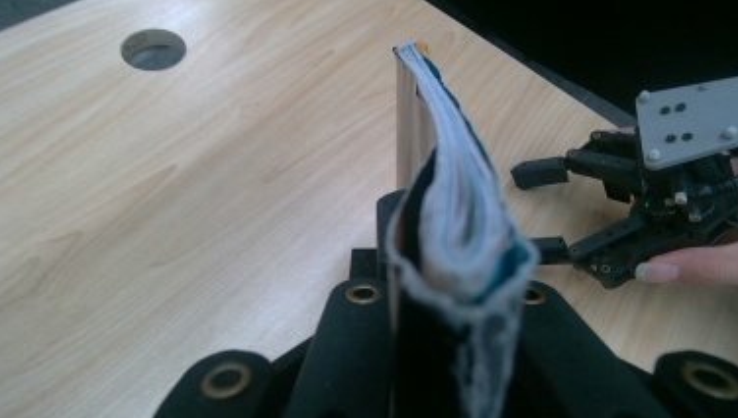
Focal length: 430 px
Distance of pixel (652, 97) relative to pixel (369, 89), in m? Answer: 0.214 meters
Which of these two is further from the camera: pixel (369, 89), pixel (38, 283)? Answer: Pixel (369, 89)
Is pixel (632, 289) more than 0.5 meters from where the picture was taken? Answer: No
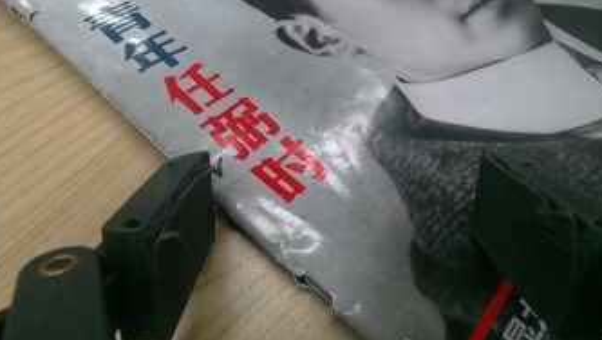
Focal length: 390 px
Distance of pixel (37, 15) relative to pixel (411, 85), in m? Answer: 0.127 meters
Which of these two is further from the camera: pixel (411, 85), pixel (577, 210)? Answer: Pixel (411, 85)
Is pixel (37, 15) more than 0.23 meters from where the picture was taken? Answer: No
